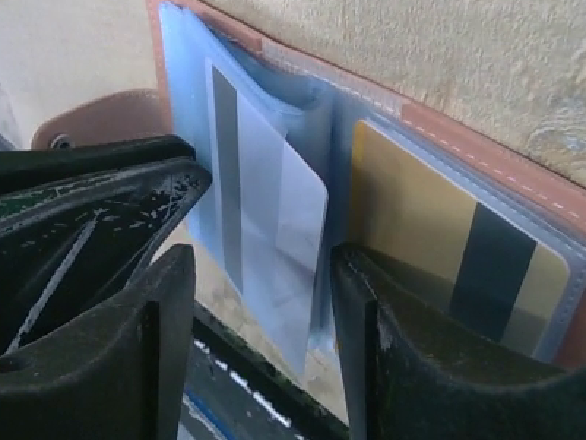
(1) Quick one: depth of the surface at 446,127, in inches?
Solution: around 4.3 inches
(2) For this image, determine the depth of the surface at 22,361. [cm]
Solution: around 7.3 centimetres
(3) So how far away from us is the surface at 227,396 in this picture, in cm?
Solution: around 29.4 centimetres
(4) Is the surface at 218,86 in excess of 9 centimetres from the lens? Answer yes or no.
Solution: yes
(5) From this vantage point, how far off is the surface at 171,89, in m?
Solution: around 0.180 metres
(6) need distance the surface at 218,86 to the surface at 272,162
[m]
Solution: around 0.027 metres
